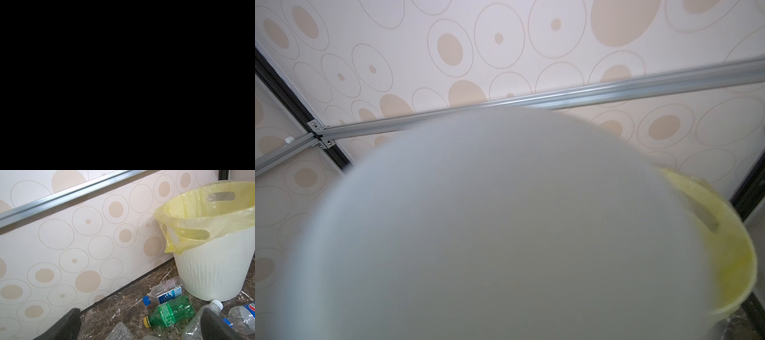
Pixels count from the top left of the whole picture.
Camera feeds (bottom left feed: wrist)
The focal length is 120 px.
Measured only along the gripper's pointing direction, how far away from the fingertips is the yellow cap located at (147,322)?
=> about 18.5 cm
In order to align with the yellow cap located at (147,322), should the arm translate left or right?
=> right
